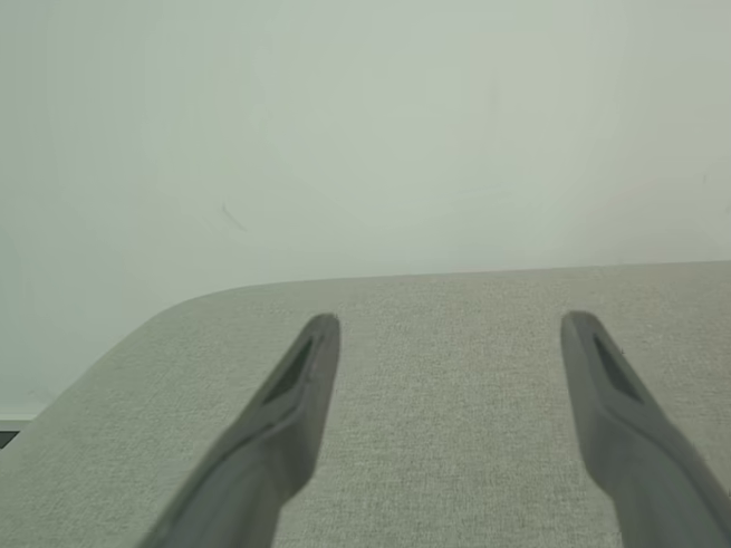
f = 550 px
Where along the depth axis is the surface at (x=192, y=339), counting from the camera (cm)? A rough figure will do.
About 46 centimeters.
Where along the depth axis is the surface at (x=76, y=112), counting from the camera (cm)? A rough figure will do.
About 70 centimeters.
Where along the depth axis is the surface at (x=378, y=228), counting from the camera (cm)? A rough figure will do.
About 67 centimeters.
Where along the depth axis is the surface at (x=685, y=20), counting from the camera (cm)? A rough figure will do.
About 52 centimeters.
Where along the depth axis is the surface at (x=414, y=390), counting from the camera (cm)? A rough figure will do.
About 33 centimeters.
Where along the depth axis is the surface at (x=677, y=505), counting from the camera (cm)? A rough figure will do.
About 6 centimeters.
